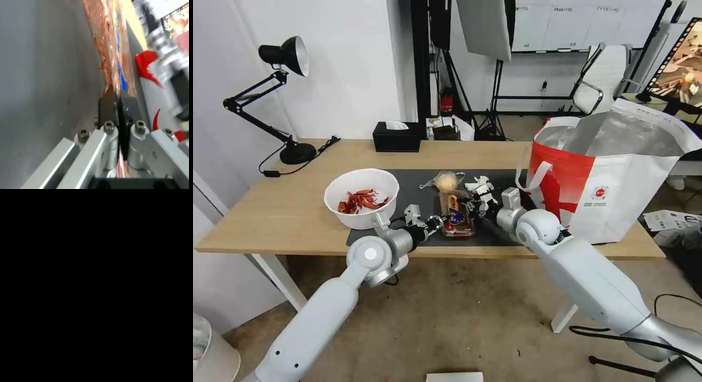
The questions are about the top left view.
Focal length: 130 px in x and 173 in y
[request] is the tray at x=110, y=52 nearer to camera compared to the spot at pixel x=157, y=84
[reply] yes
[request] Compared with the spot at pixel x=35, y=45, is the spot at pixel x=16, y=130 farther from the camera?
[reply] no
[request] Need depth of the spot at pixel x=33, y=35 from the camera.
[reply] about 136 millimetres
